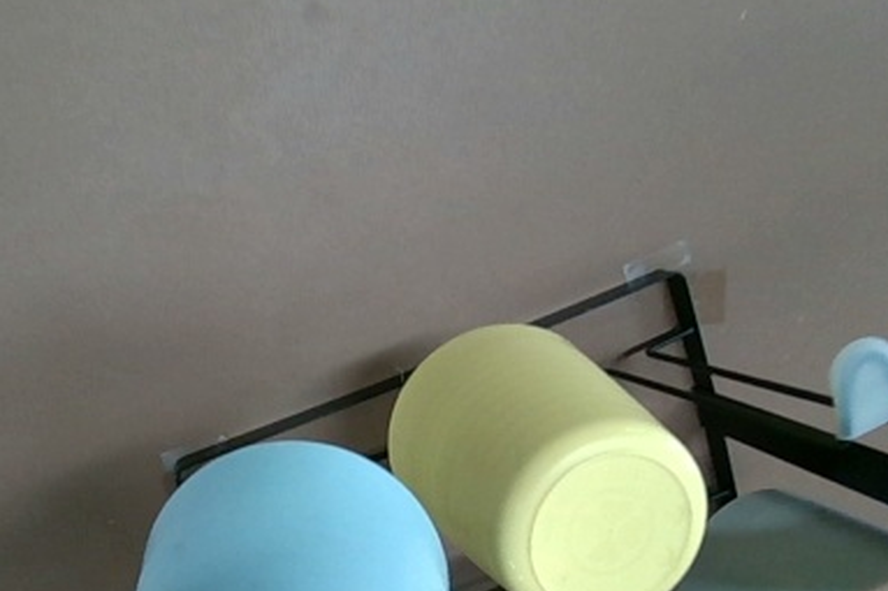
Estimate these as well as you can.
(1) Check the length of the yellow cup.
Solution: 101 mm
(2) Tell me if the yellow cup is wider than 100 mm.
Solution: no
(3) Depth estimate for the yellow cup, please.
Solution: 221 mm
